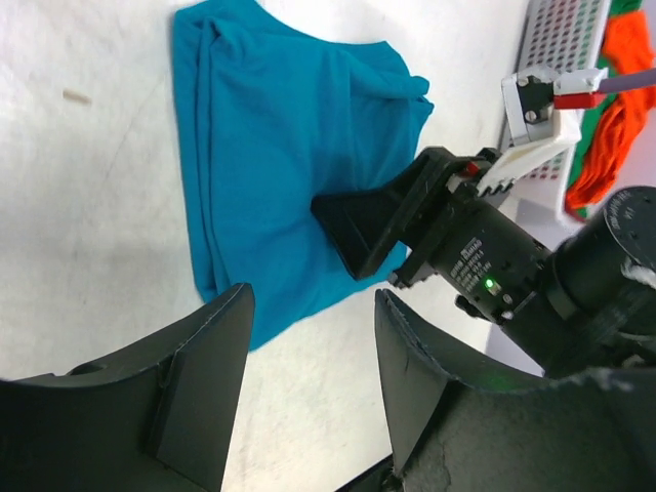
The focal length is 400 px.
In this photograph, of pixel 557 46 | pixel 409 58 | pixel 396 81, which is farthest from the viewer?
pixel 557 46

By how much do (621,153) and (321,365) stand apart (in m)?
0.56

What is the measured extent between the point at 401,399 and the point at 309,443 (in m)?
0.34

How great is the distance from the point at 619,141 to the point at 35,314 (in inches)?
28.49

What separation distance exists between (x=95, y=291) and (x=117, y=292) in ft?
0.04

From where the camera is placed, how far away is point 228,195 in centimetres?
25.7

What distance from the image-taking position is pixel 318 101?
29.0 centimetres

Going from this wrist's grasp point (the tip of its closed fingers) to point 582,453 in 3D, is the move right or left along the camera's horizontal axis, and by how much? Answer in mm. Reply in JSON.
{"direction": "right", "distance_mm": 27}

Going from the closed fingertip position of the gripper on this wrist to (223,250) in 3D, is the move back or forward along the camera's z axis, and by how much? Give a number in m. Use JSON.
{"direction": "forward", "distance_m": 0.112}

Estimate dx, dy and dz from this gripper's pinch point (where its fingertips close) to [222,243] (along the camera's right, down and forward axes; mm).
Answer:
(-61, -22, 111)

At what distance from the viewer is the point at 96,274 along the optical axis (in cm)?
21.5

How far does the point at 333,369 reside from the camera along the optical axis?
1.311 ft

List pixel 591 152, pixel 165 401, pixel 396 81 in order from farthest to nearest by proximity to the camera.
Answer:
pixel 591 152, pixel 396 81, pixel 165 401

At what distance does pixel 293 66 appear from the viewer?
268 millimetres

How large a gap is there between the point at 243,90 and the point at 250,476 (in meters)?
0.31

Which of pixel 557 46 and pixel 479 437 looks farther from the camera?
pixel 557 46

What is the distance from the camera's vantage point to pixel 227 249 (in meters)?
0.26

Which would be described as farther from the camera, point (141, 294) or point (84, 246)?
point (141, 294)

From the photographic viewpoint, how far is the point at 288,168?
0.932 ft

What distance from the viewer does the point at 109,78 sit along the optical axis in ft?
0.66

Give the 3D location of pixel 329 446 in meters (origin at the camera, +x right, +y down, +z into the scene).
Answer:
(0.004, 0.207, 0.425)

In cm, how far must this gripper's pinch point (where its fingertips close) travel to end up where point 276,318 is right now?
15.8

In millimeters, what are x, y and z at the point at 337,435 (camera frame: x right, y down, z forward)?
(13, 199, 432)

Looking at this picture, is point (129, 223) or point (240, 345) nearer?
point (240, 345)

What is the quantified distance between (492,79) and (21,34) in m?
0.53

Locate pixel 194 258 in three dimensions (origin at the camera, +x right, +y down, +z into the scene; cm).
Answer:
(-8.3, 0.5, 25.5)

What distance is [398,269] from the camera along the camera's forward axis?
10.72 inches
